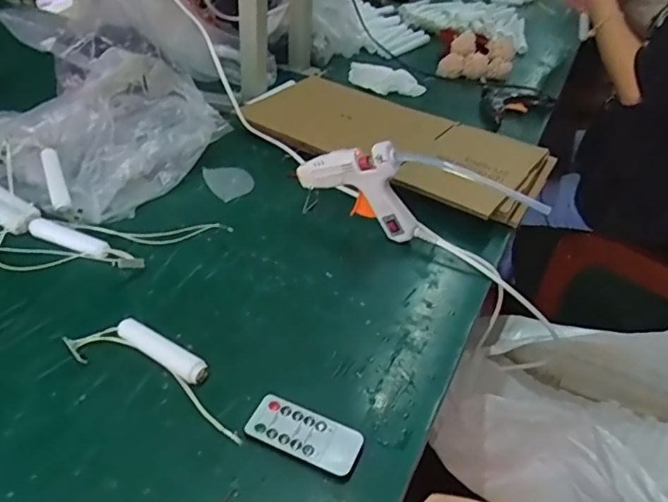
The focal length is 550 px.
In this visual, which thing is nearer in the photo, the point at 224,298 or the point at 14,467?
the point at 14,467

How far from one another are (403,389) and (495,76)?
0.845 m

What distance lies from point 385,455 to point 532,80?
0.986m

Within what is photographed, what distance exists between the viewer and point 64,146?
659mm

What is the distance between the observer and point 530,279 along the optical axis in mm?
1455

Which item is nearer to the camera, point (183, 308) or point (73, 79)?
point (183, 308)

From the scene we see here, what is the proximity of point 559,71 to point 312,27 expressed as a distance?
1.868ft

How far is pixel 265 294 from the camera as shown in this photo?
532mm

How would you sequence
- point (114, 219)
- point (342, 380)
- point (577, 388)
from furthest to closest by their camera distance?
1. point (577, 388)
2. point (114, 219)
3. point (342, 380)

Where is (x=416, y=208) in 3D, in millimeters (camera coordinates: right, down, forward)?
(93, -48, 625)

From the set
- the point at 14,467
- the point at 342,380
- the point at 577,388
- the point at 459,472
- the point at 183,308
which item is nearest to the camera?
the point at 14,467

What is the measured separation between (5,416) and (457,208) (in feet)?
1.597

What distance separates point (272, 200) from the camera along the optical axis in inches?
26.08

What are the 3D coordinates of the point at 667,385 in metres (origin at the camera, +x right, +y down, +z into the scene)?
(0.480, 0.193, 0.794)

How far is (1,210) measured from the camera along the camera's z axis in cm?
59.2

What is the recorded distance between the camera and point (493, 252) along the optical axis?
0.632 meters

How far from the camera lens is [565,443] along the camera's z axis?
661mm

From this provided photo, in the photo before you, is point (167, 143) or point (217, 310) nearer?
point (217, 310)

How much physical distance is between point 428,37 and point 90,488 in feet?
3.905

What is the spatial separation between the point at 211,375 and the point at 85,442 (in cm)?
10.2

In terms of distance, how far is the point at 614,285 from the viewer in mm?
1386

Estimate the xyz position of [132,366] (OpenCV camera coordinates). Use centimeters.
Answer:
(-16.6, 9.5, 45.5)

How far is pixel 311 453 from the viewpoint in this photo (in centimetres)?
39.8
